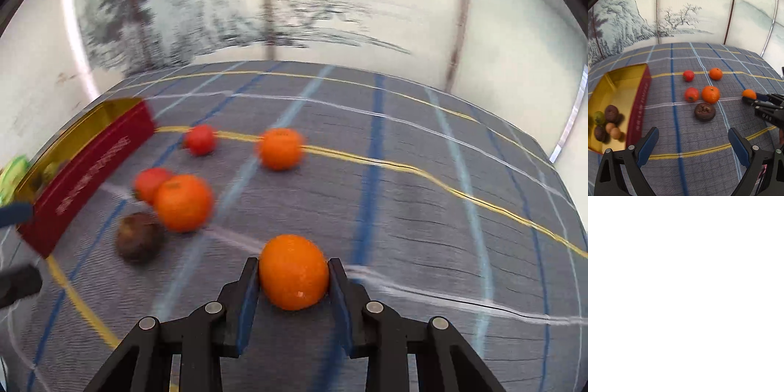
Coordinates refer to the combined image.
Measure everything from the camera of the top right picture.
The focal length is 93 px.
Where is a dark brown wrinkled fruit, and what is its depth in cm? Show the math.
Location: (704, 112)
Endpoints: (694, 109), (715, 115)
Size in pixels = √((715 − 694)² + (115 − 109)²) = 22 px
True size ≈ 4.2 cm
Depth = focal length × true size / size in pixels = 93 × 4.2 / 22 = 17.8 cm
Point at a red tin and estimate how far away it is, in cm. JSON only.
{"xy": [641, 108], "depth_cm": 16.5}
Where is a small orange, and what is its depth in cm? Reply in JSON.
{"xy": [749, 93], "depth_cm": 20.0}
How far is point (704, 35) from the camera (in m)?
0.532
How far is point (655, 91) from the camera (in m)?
0.221
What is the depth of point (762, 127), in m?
0.178
